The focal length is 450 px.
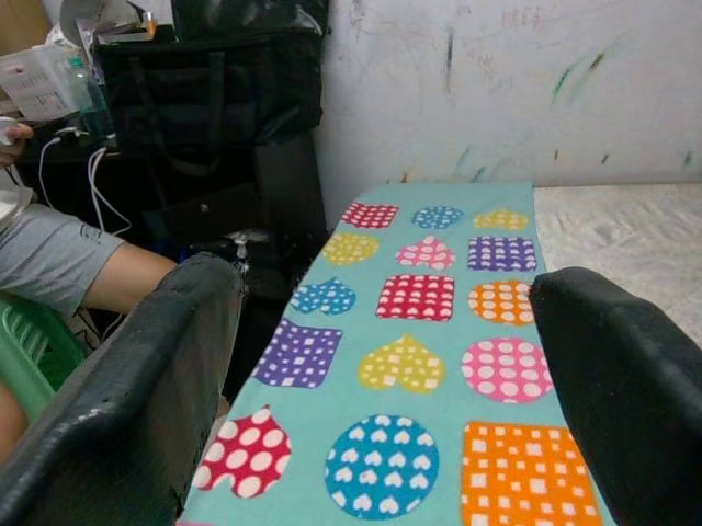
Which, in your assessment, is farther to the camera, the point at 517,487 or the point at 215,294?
the point at 517,487

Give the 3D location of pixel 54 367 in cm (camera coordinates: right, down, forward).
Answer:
(-63.2, 23.2, 95.5)

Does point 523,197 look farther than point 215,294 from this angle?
Yes

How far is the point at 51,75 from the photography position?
1.18m

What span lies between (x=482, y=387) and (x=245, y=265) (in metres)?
0.71

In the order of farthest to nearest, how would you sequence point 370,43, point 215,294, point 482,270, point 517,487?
1. point 370,43
2. point 482,270
3. point 517,487
4. point 215,294

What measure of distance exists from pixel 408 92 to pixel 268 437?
956 mm

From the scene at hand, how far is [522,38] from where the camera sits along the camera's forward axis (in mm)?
1081

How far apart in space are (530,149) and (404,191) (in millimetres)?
350

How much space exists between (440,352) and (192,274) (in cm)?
63.5

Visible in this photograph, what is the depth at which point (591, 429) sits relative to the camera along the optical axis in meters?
0.08

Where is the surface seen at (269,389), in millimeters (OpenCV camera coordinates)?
(-118, 190, 649)

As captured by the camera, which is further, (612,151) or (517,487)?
(612,151)

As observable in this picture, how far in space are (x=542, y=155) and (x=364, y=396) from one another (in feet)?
2.91

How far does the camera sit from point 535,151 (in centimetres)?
119.2

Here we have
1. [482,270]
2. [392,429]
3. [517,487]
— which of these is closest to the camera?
[517,487]

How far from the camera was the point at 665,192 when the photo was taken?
3.557 feet

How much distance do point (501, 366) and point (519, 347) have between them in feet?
0.17

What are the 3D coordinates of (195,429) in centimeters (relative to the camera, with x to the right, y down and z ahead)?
(-2.7, 2.9, 7.7)

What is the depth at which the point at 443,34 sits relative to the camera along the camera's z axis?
1.12 meters

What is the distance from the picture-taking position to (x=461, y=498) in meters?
0.47

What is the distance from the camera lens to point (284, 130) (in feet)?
3.18

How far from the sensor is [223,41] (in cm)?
88.4
